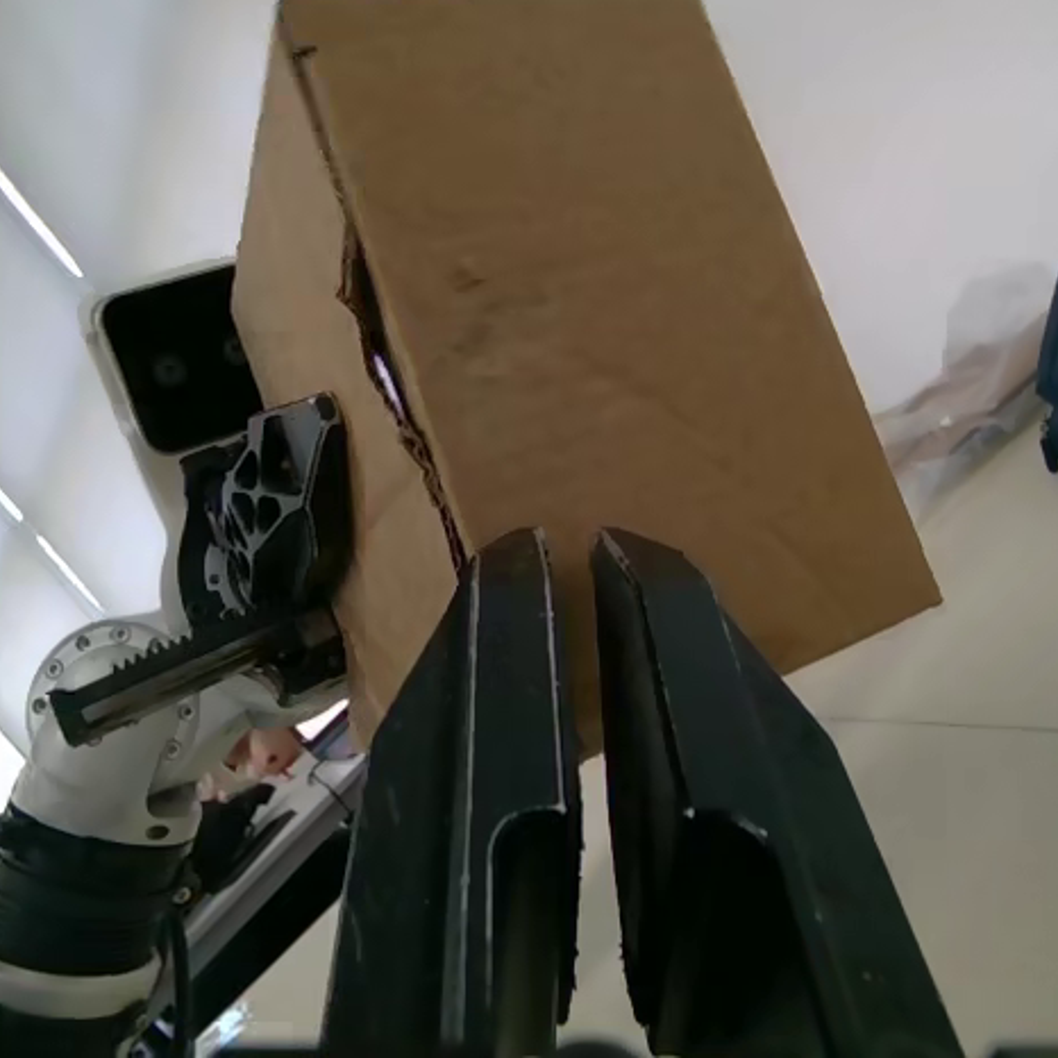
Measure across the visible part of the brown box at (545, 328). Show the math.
Physical size: about 6.9 cm
Edge pixels: (343, 409), (794, 230)
Size in pixels = sqrt((794 - 343)^2 + (409 - 230)^2) = 485 px
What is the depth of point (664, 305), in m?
0.117
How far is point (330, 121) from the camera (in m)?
0.107
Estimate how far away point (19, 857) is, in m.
0.261
